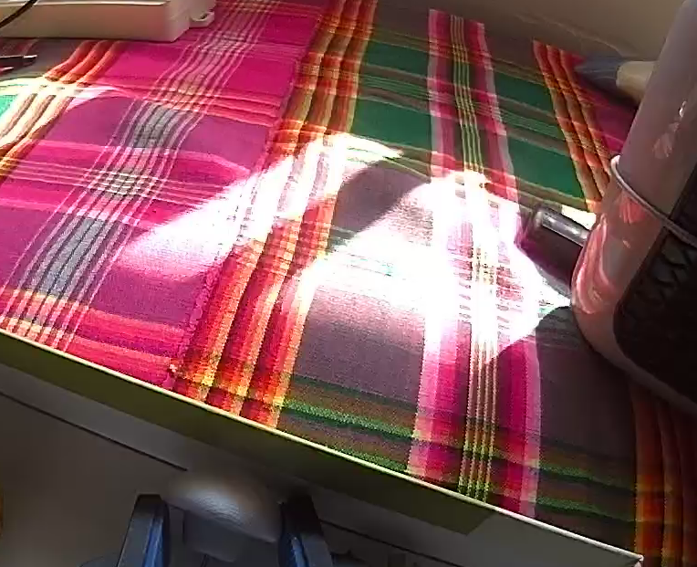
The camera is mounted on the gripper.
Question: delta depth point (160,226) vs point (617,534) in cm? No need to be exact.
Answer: 4 centimetres

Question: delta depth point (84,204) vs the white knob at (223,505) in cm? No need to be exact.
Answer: 9 centimetres

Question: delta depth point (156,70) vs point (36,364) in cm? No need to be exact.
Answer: 15 centimetres

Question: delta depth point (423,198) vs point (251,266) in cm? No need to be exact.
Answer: 4 centimetres

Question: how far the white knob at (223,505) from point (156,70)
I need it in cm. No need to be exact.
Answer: 23 centimetres

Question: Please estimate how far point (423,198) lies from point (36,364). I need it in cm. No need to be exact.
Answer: 15 centimetres

